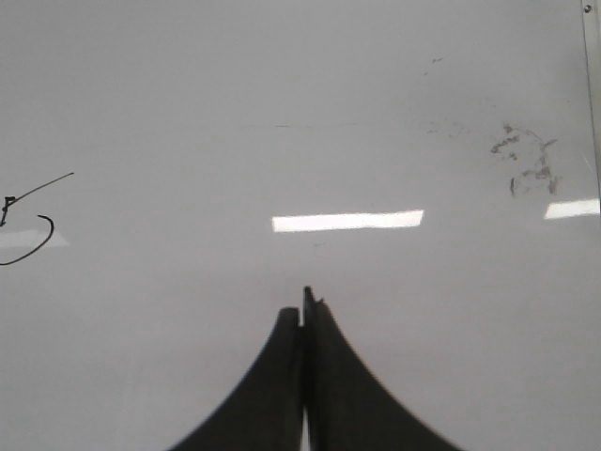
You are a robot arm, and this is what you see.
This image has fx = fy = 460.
> Does the spot at pixel (39, 249) lie beyond 20 cm of the camera? Return a boolean.
true
> Depth estimate for the spot at pixel (88, 147), please. Measure in cm. Tell me briefly.
Somewhere near 37.8 cm.
> In this picture, how far from the camera is the spot at pixel (552, 18) (cm)? Tell me briefly.
37.0 cm or so.
